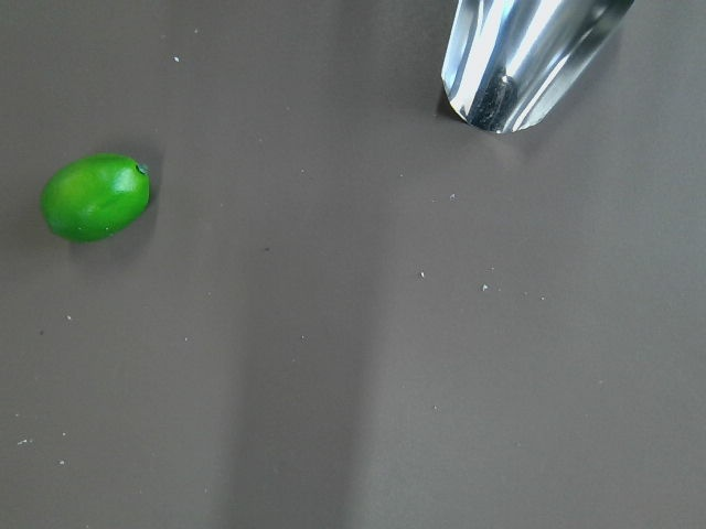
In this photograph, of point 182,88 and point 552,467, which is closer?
point 552,467

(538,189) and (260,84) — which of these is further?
(260,84)

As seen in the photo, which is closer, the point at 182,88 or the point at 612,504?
the point at 612,504

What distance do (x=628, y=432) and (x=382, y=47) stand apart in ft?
0.962

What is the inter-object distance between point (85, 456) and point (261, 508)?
0.135 m

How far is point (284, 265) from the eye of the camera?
13.68 inches

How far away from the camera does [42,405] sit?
37.3 centimetres

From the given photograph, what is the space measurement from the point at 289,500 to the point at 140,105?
0.295 m

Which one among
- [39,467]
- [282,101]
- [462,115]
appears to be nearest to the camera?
[462,115]

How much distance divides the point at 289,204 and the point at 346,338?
9.9cm

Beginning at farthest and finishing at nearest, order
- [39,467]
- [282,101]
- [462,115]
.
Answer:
1. [39,467]
2. [282,101]
3. [462,115]

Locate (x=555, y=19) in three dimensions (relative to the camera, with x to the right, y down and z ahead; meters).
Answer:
(0.117, -0.143, 0.298)

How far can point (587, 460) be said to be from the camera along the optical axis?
0.324 m

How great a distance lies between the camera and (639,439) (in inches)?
12.60

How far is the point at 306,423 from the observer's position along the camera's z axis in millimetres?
348

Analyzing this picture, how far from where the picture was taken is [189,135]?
355 millimetres

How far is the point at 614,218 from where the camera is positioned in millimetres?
319

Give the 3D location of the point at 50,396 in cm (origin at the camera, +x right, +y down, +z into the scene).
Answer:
(-22.2, 9.8, 37.2)

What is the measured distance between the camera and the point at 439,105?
332 millimetres

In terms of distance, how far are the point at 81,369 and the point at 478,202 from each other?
0.304 meters

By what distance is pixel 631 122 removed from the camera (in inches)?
12.48

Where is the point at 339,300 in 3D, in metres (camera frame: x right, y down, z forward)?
(-0.010, 0.025, 0.343)

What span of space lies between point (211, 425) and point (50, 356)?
131 mm
